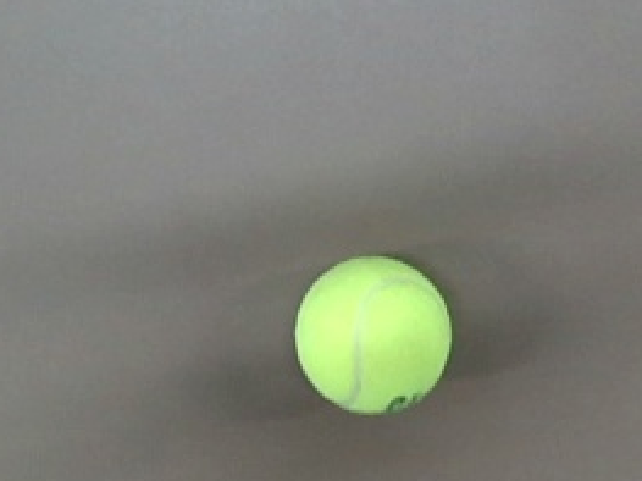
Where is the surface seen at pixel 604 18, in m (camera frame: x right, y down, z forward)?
(0.111, -0.087, 0.366)

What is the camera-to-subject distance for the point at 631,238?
38.7 cm

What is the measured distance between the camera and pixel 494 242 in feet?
1.278

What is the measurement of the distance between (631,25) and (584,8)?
20 millimetres

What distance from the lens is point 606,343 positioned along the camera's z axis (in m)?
0.397

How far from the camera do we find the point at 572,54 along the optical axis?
37.0 cm

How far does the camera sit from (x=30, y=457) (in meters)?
0.416

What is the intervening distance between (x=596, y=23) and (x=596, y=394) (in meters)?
0.156

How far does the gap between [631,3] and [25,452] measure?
12.36 inches

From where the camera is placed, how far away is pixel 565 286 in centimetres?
39.3

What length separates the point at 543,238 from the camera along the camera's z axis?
0.388 metres

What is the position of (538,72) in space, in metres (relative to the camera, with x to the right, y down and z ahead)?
(0.087, -0.067, 0.372)

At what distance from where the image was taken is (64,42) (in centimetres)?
37.8

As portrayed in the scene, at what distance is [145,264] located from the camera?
0.397m

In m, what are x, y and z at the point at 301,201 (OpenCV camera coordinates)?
(-0.008, -0.016, 0.389)
